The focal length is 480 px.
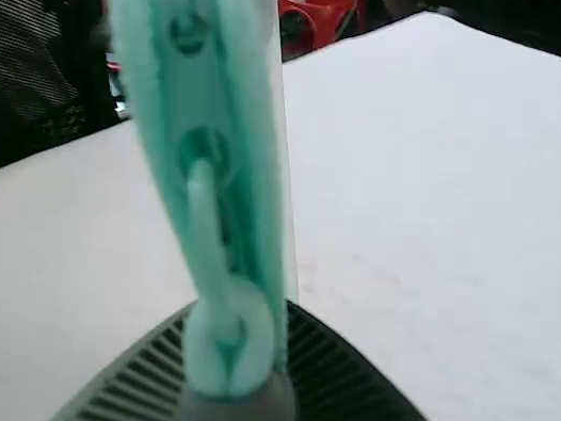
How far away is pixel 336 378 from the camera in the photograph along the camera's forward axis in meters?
0.097

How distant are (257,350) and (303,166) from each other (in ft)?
1.138

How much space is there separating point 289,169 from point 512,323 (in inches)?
8.09

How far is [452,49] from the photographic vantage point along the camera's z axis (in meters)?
0.608

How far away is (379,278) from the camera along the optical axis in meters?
0.328

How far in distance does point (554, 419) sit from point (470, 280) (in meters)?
0.095

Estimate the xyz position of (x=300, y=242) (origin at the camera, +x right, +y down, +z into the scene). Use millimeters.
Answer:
(14, 24, 354)

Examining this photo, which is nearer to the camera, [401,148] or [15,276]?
[15,276]

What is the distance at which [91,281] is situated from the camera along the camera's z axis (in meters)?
0.327

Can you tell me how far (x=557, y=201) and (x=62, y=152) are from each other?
0.428 metres

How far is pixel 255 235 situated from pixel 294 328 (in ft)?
0.135

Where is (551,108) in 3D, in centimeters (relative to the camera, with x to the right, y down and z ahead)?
(27.7, -10.5, 49.9)

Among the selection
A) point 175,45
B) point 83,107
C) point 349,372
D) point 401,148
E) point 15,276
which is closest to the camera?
point 175,45

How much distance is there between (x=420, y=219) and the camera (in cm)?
37.2

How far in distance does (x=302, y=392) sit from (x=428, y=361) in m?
0.210

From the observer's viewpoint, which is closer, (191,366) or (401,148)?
(191,366)

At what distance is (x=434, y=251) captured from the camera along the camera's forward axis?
34.7 centimetres

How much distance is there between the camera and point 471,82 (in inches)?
21.33

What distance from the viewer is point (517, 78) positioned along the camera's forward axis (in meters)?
0.551

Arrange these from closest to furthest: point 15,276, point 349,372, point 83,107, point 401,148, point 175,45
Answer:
point 175,45, point 349,372, point 15,276, point 401,148, point 83,107

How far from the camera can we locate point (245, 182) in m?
0.076

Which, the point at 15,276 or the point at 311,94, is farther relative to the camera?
the point at 311,94

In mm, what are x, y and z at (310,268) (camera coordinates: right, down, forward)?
(21, 40, 335)
